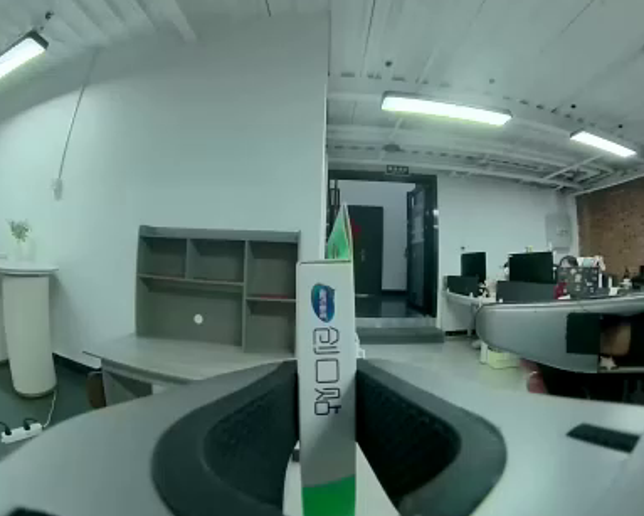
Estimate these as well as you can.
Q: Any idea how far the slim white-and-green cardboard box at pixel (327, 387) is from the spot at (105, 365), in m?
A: 1.279 m
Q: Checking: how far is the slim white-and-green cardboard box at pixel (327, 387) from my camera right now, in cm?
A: 9.6 cm
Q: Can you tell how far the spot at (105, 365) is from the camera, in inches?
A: 33.9 in
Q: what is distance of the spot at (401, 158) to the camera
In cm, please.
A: 354.9 cm
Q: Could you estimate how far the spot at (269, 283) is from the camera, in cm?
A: 128.0 cm
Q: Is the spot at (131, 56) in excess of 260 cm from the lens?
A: no
